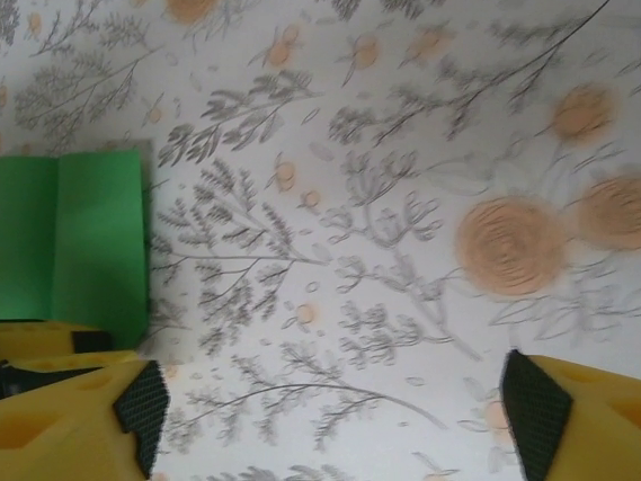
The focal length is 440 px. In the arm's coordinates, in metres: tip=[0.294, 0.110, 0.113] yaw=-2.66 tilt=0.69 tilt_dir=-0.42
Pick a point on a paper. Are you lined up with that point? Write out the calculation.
Paper: pixel (68, 243)
Where the gripper would land if lowered straight down: (443, 313)
Error right in the picture ~ -0.221 m
Error up in the picture ~ 0.032 m
Picture right, in the arm's axes = (cos(yaw), sin(yaw)) = (cos(-2.66), sin(-2.66)) = (-0.886, -0.463)
Picture up, in the arm's axes = (-sin(yaw), cos(yaw)) = (0.463, -0.886)
Move = error right * picture right + error up * picture up = -0.221 * (-0.886, -0.463) + 0.032 * (0.463, -0.886) = (0.211, 0.074) m
Goal = tip + move = (0.294, 0.110) + (0.211, 0.074) = (0.505, 0.184) m
Distance to move = sqrt(0.211**2 + 0.074**2) = 0.224 m
Lined up (within 0.02 m)? 0.224 >= 0.02, so no
